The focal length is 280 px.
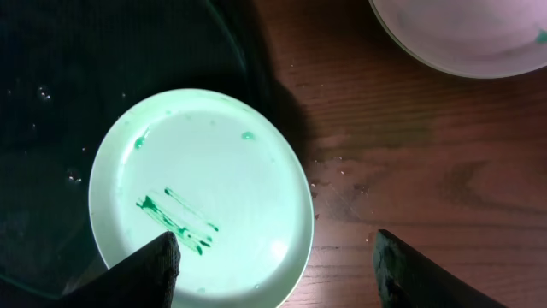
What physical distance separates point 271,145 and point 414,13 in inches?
5.70

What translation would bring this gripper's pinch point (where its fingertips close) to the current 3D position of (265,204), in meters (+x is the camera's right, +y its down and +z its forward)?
(-0.004, 0.005, 0.119)

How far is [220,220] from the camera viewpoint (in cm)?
22.2

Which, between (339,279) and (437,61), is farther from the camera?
(339,279)

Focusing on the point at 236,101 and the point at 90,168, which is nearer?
the point at 236,101

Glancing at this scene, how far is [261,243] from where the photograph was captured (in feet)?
0.713

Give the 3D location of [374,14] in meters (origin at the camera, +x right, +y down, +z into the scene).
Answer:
(0.079, -0.106, 0.211)

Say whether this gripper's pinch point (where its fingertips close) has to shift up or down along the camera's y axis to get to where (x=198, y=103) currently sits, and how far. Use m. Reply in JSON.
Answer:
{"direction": "up", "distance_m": 0.072}

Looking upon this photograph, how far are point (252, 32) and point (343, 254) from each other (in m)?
0.202

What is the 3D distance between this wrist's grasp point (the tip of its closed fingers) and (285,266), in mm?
127

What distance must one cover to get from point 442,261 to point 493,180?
0.264ft

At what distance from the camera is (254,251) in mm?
219

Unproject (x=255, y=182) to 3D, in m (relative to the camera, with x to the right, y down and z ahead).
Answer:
(-0.012, 0.023, 0.213)

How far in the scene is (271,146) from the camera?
20.5 cm

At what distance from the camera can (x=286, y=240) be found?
8.35 inches

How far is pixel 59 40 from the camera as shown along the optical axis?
0.746 feet

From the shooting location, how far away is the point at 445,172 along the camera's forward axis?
226mm

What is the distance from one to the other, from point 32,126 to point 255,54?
20.7 centimetres

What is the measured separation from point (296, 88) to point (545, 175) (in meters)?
0.213

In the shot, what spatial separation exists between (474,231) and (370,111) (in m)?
0.136

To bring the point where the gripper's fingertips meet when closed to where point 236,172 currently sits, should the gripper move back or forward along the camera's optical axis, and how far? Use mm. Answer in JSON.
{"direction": "forward", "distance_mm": 121}

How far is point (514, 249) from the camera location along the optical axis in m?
0.233

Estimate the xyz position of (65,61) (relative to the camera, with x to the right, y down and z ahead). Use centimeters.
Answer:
(-17.3, -7.7, 23.0)

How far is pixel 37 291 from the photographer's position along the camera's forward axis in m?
0.271
